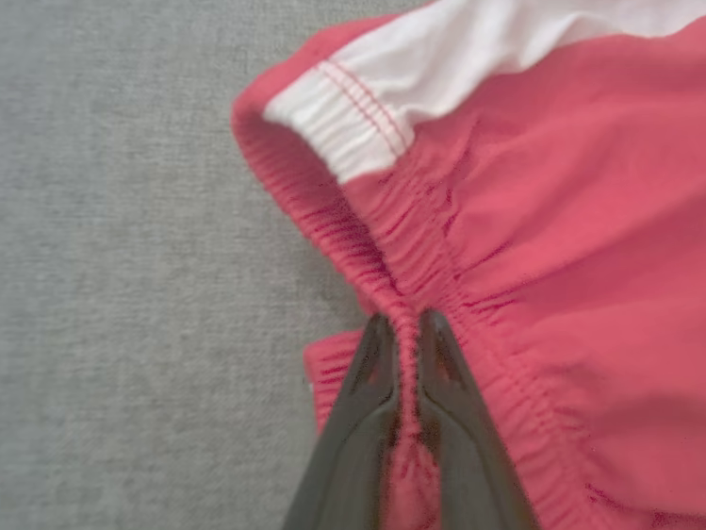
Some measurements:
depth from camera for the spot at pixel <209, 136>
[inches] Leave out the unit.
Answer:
5.2
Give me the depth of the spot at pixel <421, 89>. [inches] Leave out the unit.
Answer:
4.1
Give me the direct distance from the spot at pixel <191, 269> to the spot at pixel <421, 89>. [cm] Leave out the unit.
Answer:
6.9
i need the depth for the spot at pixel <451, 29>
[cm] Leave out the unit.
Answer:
10.9
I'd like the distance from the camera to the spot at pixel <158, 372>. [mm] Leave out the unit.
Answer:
108
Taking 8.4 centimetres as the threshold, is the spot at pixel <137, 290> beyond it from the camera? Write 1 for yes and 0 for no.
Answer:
1
